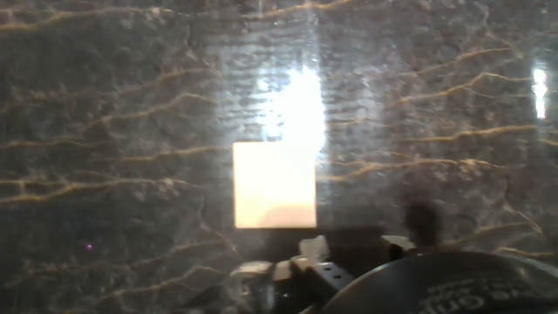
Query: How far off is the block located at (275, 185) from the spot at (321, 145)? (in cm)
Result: 7.8 centimetres
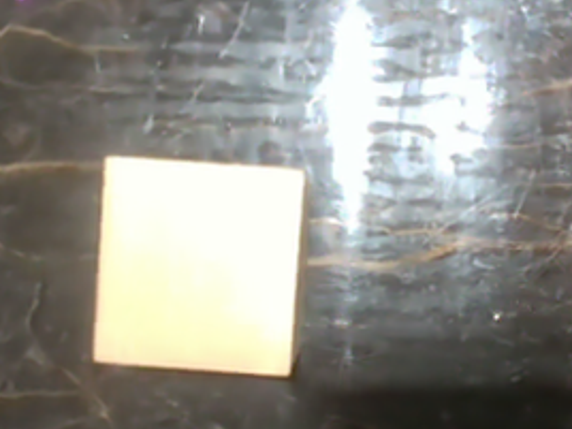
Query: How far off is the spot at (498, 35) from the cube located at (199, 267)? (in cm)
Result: 13.6 centimetres
